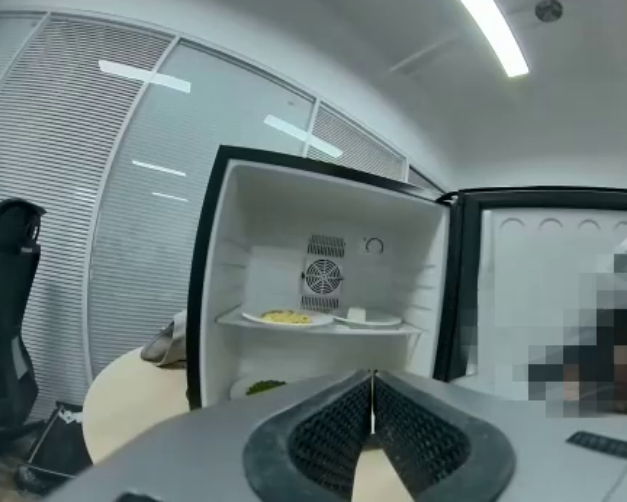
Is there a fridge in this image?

Yes.

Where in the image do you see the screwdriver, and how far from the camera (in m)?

The camera can't see the screwdriver from here.

